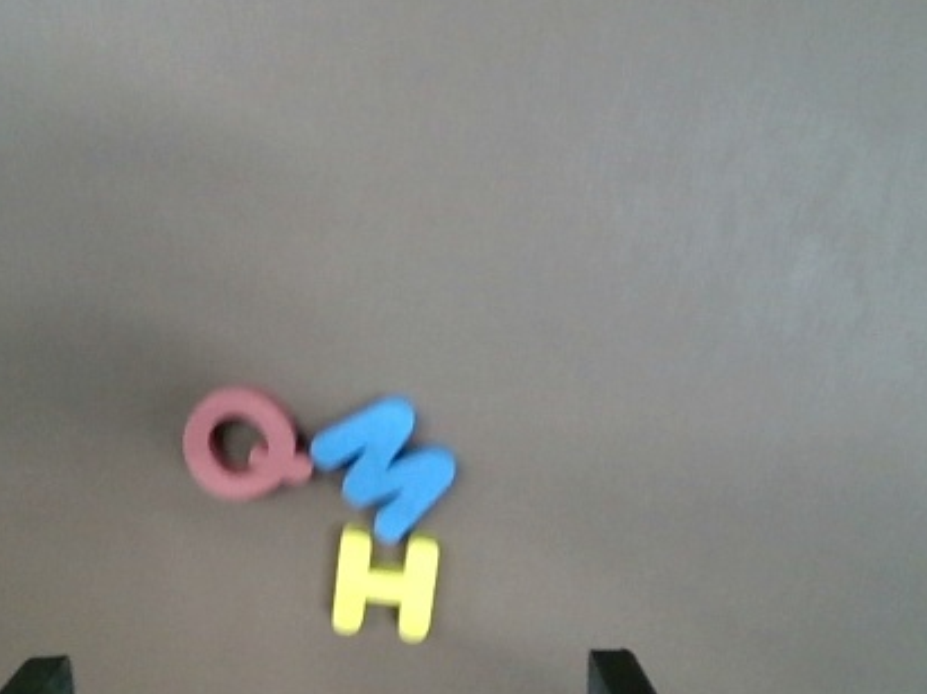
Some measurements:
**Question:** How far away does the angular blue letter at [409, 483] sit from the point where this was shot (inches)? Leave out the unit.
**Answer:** 10.0

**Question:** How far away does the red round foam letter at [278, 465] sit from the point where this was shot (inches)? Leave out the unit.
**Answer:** 10.0

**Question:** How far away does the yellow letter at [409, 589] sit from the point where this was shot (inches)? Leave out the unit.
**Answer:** 10.3

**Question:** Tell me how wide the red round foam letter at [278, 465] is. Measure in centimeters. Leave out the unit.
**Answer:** 3.4

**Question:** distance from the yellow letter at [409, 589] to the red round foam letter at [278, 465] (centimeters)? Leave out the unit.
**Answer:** 5.5

